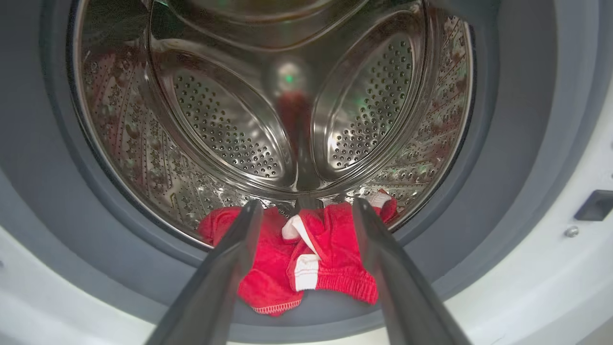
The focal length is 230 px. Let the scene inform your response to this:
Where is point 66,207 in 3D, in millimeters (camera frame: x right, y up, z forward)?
(-199, -18, 183)

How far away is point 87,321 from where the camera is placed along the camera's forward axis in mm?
189

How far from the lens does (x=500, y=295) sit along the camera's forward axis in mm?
180

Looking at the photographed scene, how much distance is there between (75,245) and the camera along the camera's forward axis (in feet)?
0.58

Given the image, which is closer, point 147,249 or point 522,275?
point 522,275

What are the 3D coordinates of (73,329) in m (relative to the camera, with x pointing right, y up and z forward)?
(-0.208, -0.128, 0.194)

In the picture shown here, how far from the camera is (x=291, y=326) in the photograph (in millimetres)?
204

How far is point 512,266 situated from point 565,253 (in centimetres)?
3.3

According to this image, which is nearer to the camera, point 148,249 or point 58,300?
point 58,300

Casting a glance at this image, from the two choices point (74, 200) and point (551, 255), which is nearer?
point (551, 255)

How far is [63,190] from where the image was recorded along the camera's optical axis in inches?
7.31

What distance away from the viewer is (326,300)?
19.8 centimetres

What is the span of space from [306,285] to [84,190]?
0.22 m

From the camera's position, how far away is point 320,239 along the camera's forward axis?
0.21 metres

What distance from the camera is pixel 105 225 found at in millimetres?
208

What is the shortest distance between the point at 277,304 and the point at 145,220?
0.17 meters

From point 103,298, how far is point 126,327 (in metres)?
0.05

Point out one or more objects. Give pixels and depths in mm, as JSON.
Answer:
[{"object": "clothes", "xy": [334, 239], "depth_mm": 206}]
